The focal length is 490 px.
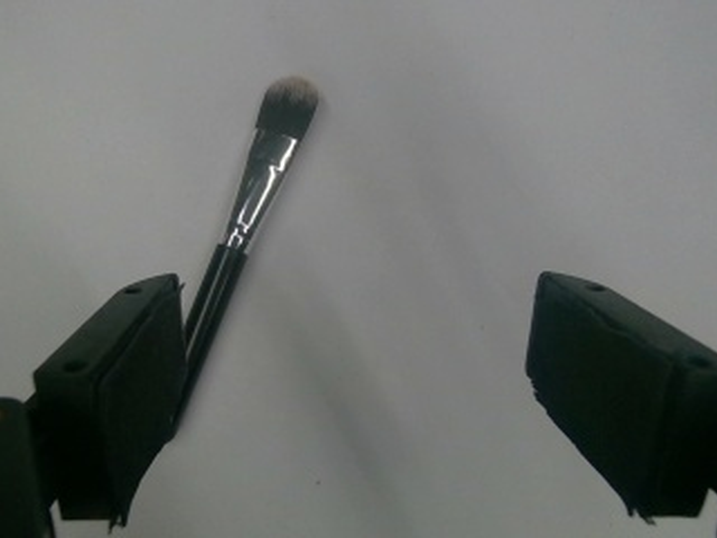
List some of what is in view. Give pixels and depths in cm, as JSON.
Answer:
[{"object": "brush", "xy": [258, 189], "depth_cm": 18.0}]

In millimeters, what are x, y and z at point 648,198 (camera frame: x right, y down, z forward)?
(119, -29, 213)

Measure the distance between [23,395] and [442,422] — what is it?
156 millimetres

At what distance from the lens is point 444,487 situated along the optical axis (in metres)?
0.193

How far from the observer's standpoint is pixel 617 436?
0.078 metres

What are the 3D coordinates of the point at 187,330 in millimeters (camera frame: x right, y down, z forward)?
(-63, 23, 174)

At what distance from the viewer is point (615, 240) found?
210mm

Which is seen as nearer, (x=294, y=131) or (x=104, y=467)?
(x=104, y=467)

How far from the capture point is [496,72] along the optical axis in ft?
0.662

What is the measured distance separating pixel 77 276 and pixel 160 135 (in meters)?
0.060

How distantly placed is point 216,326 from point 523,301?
0.121m

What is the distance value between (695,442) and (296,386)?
0.134m

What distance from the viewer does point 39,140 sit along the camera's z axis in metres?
0.167

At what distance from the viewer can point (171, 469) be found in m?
0.173

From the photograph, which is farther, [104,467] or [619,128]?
[619,128]

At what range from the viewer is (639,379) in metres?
0.073

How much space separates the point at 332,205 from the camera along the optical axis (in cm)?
18.8

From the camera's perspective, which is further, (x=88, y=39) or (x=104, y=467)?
(x=88, y=39)
